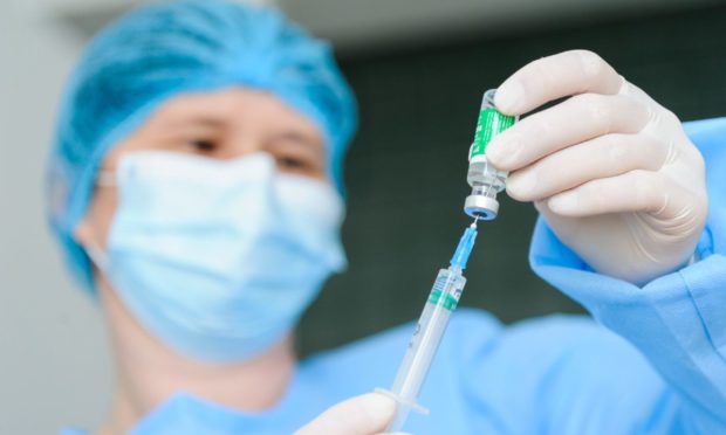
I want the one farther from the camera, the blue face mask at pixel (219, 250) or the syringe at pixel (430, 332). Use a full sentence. Ranking the blue face mask at pixel (219, 250) and the syringe at pixel (430, 332) by depth, the farther comes out as the blue face mask.
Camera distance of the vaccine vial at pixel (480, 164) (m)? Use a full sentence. The camera sees the vaccine vial at pixel (480, 164) at a depth of 0.546 m.
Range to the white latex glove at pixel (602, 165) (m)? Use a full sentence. Measured from the camera, the white latex glove at pixel (602, 165) is 0.551 m away.
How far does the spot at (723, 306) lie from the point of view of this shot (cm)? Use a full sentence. The z-distance from the camera to the spot at (723, 306) is 56.9 cm.
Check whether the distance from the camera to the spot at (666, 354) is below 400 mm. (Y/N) N
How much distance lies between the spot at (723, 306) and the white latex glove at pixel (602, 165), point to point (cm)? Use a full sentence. A string stretched from the spot at (723, 306) to the white latex glove at pixel (602, 165) would measure 7.6 cm.
